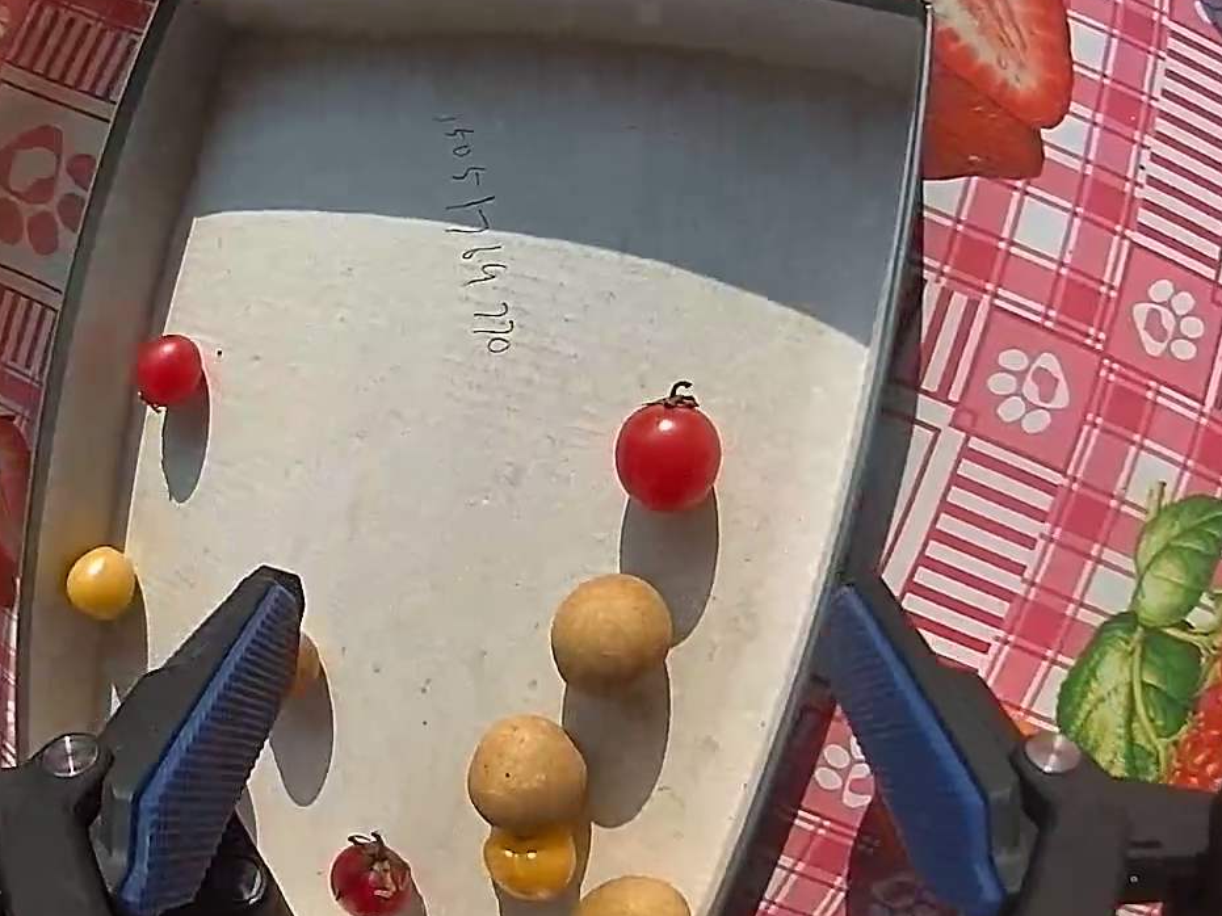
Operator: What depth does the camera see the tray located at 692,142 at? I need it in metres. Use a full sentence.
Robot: The distance from the camera to the tray located at 692,142 is 0.178 m.
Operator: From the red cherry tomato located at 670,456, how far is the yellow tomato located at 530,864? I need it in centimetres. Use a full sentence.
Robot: The estimated distance from the yellow tomato located at 530,864 to the red cherry tomato located at 670,456 is 9.9 cm.
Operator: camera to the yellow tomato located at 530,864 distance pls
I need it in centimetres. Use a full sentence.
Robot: In this image, the depth of the yellow tomato located at 530,864 is roughly 15.9 cm.
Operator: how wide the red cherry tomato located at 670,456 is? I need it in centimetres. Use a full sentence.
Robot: The breadth of the red cherry tomato located at 670,456 is about 2.2 cm.
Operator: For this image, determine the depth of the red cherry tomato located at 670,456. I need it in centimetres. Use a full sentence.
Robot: In camera coordinates, the red cherry tomato located at 670,456 has a depth of 15.8 cm.
